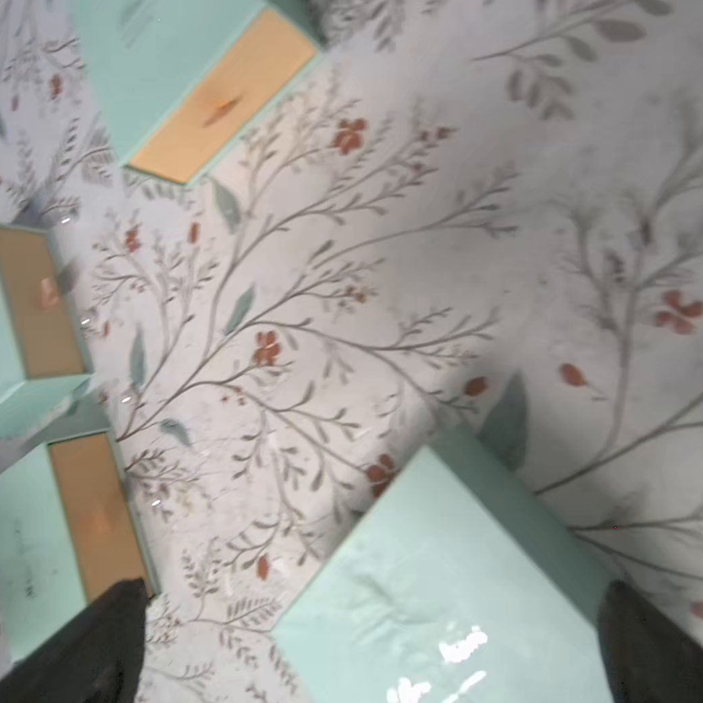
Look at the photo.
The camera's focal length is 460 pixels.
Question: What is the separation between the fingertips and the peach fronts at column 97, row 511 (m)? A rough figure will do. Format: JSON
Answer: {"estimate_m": 0.21}

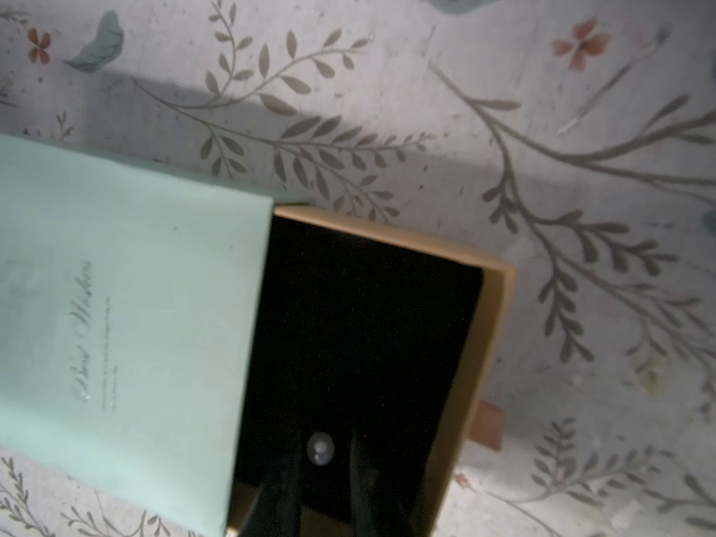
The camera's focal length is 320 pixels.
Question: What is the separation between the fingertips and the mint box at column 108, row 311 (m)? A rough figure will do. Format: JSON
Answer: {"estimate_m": 0.08}

